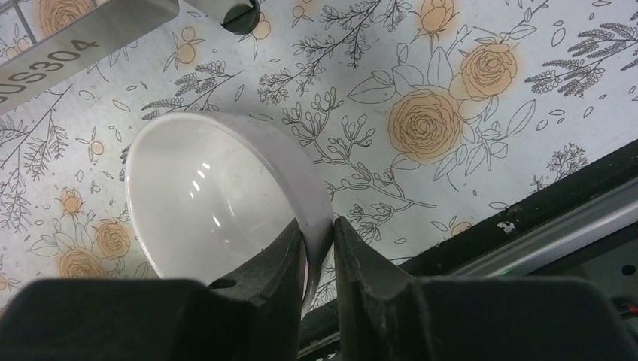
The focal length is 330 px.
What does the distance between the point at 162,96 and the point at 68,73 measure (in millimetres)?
53

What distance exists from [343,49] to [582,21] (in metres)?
0.115

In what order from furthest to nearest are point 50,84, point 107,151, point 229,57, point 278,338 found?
point 107,151 > point 229,57 > point 50,84 > point 278,338

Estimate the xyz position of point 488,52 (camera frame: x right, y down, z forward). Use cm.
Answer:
(8.4, -6.7, 16.3)

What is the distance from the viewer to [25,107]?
213 millimetres

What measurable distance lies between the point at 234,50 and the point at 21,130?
162 millimetres

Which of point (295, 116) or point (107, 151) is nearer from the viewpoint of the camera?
point (295, 116)

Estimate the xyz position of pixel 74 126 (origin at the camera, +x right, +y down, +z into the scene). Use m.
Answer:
(-0.162, -0.038, 0.211)

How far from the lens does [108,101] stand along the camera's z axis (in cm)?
20.2

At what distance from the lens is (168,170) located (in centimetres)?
16.6

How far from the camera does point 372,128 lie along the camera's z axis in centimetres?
18.1

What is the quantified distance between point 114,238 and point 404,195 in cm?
19.9

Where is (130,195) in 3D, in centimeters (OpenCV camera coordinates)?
(-9.5, 0.6, 16.0)

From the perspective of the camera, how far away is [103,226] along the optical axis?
22.5 cm

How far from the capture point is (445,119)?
17.4 cm

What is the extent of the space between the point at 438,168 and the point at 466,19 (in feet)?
0.251

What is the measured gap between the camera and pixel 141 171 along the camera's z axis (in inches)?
6.23

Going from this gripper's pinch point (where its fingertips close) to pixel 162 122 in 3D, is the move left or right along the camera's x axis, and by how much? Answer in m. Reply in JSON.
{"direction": "left", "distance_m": 0.068}

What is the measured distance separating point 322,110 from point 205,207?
8.5 cm

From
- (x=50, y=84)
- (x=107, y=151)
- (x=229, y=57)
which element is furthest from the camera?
(x=107, y=151)

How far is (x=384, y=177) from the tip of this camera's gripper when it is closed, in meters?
0.056

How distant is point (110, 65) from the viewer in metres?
0.197

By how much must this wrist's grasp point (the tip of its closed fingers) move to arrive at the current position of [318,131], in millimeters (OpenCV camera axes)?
(-1, -48, 37)

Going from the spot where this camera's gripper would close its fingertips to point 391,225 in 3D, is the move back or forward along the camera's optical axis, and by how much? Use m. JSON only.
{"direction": "forward", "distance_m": 0.043}

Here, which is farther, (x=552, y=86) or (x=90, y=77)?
(x=90, y=77)

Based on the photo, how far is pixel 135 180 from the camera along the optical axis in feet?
0.520

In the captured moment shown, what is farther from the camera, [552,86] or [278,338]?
[552,86]
